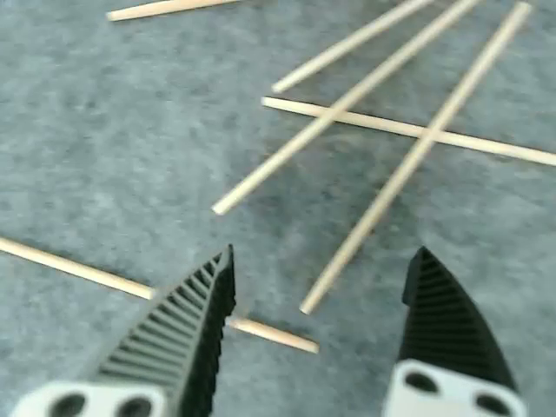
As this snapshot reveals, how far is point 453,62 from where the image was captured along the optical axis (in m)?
0.20

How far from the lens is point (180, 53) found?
0.20 metres

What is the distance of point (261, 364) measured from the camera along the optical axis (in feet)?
0.60

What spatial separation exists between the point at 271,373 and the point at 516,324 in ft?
0.39

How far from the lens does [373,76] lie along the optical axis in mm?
202

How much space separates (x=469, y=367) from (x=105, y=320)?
16.1cm

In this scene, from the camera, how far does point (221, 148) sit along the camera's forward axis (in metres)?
0.20

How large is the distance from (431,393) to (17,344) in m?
0.19

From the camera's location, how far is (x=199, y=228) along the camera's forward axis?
0.627 feet

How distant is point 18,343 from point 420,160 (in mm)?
212

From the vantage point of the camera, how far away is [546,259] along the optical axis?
0.19m

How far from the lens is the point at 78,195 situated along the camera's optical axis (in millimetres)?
193

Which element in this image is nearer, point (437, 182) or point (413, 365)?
point (413, 365)

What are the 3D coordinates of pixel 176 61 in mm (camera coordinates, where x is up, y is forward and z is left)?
(76, 202, 51)

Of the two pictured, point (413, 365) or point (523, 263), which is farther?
point (523, 263)

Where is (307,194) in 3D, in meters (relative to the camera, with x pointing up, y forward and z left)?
(0.008, 0.193, -0.015)

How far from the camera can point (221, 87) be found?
0.657 ft

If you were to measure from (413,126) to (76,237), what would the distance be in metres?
0.17

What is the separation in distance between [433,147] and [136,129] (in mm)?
148

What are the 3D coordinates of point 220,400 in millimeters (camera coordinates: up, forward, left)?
(-88, 182, 26)

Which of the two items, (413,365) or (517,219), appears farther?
(517,219)
